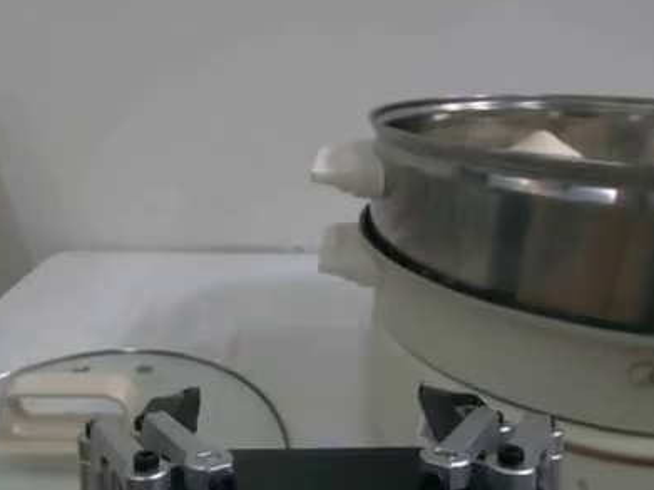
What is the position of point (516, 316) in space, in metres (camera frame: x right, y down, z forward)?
(0.088, 0.034, 0.266)

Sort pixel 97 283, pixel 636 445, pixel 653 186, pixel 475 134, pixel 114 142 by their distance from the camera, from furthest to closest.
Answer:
1. pixel 114 142
2. pixel 97 283
3. pixel 475 134
4. pixel 636 445
5. pixel 653 186

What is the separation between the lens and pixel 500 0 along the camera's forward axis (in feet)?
2.14

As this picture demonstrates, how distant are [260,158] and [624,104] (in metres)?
0.41

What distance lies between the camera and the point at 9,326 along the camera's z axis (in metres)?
0.54

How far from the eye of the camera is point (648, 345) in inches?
9.79

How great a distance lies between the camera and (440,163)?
0.933 ft

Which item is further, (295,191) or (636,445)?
(295,191)

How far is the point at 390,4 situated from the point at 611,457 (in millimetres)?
541

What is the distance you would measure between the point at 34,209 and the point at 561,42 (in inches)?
27.48

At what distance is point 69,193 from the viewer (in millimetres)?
724

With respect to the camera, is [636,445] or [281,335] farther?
[281,335]

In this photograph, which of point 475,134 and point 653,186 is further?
point 475,134

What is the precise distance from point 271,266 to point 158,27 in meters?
0.32

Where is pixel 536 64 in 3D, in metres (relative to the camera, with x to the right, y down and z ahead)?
(0.241, -0.209, 0.674)

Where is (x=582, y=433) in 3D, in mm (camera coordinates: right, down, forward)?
(124, 92, 275)

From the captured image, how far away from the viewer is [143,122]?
0.70 metres

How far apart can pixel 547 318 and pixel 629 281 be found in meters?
0.04

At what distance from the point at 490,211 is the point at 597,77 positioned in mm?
505

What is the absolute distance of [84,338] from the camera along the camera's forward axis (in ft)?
1.71

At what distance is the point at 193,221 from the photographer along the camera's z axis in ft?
2.42

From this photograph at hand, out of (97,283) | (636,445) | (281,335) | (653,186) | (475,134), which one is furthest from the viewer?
(97,283)

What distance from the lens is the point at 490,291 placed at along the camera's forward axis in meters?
0.28
